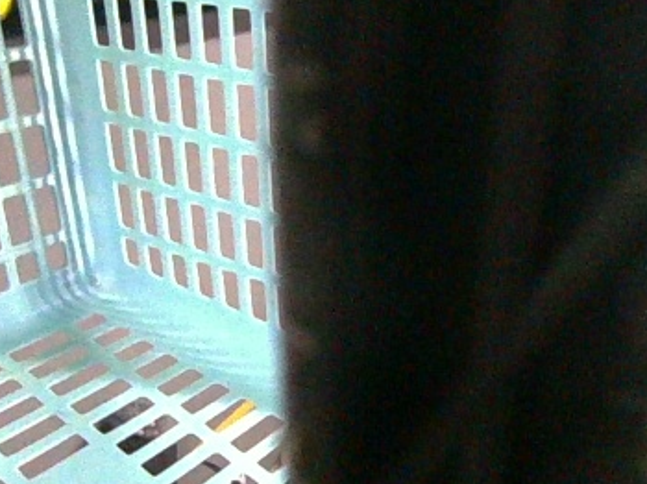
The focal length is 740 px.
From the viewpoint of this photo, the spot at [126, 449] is 0.285 meters away.
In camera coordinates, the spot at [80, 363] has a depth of 0.332 meters.
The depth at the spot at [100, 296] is 0.362 meters.
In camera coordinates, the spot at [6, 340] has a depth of 0.342 meters.
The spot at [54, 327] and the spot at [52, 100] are 0.103 meters apart.
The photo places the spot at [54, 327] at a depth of 0.354 meters.
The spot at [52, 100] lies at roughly 0.328 meters from the camera.
